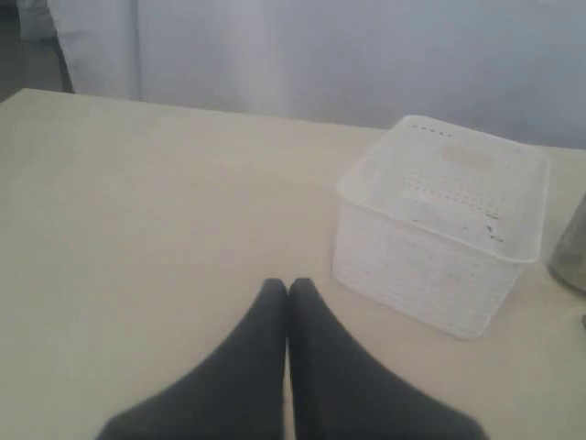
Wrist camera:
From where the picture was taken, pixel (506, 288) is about 29.6 centimeters away.
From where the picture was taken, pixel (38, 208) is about 42.4 centimeters away.
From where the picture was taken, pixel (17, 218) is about 40.9 centimeters away.
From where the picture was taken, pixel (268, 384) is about 6.8 centimeters away.
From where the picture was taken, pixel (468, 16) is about 67.4 centimeters away.
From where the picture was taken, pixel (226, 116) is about 64.2 centimeters away.
